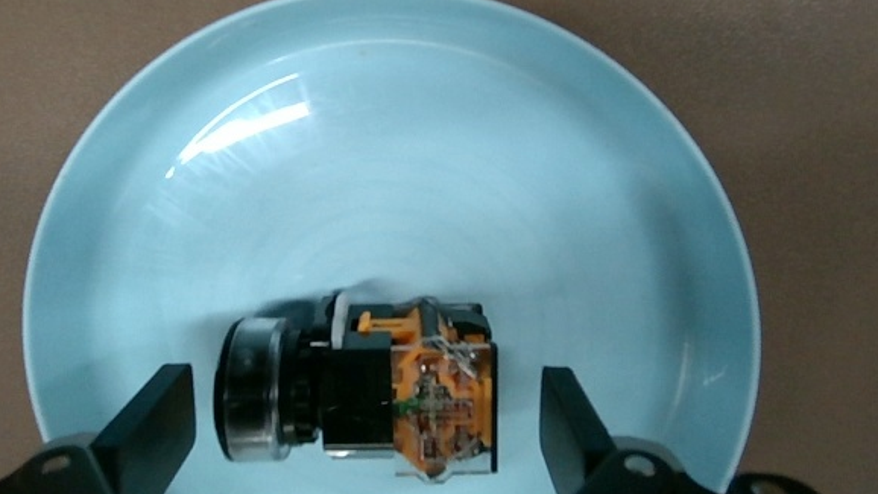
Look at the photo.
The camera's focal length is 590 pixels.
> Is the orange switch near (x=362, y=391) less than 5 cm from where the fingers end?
yep
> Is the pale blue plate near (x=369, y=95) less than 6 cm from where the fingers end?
nope
